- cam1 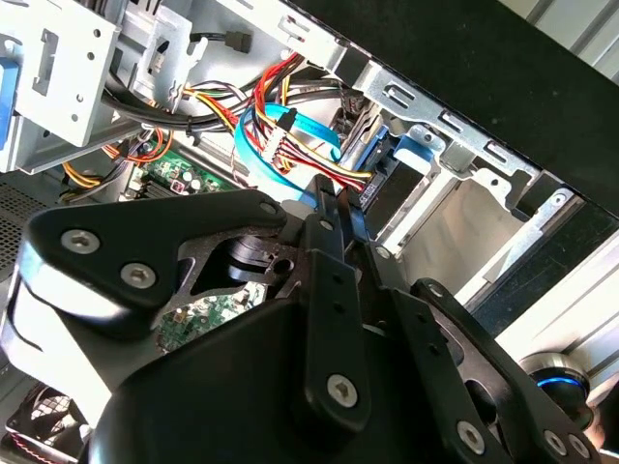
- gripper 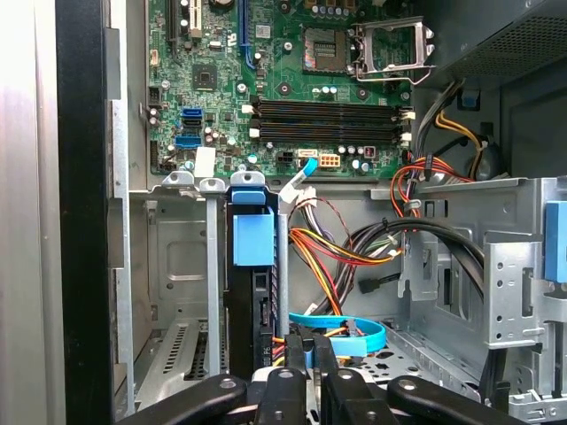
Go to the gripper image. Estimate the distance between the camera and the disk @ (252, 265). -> 178 millimetres
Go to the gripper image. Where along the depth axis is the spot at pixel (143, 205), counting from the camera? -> 307 millimetres
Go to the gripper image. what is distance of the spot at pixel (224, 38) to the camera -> 309 millimetres
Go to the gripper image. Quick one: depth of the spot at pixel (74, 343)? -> 150 millimetres
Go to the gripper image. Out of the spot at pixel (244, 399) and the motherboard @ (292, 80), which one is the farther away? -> the motherboard @ (292, 80)
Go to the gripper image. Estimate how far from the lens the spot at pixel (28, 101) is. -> 303 millimetres
